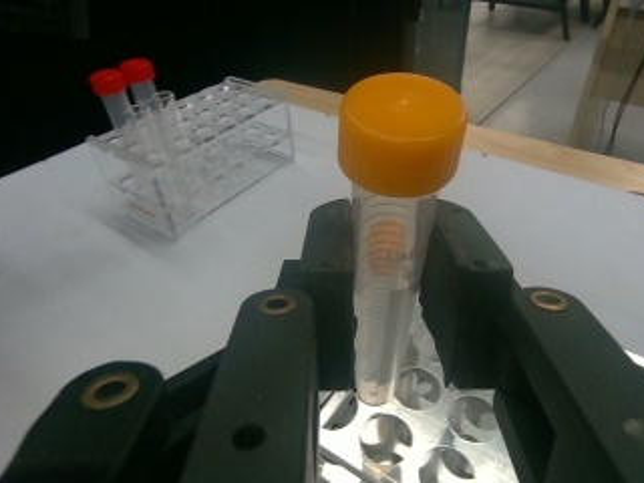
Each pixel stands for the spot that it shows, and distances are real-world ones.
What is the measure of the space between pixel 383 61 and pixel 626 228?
1331 mm

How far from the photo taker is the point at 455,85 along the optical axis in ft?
6.510

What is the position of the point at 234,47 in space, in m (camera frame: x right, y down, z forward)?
(-0.205, -0.460, 1.050)

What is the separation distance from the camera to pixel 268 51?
1.149m

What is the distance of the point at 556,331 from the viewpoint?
0.065 meters

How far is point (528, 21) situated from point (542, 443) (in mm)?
3934

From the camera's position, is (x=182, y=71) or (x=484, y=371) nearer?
(x=484, y=371)

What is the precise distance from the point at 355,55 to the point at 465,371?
1496mm

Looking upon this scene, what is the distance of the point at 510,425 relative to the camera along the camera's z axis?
2.93 inches

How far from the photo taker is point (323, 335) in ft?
0.263

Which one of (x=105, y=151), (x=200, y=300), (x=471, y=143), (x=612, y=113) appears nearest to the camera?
(x=200, y=300)

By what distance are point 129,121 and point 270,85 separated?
1.267 feet

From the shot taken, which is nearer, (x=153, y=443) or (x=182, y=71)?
(x=153, y=443)

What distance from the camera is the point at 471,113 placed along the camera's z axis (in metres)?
2.049

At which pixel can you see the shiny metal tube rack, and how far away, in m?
(433,431), 0.154 m

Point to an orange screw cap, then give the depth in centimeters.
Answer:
(401, 135), 6.4 centimeters

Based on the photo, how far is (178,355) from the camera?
28.1 centimetres

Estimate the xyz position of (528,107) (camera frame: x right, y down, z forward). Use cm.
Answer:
(101.5, -65.8, 206.8)

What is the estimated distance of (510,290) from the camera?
0.077m
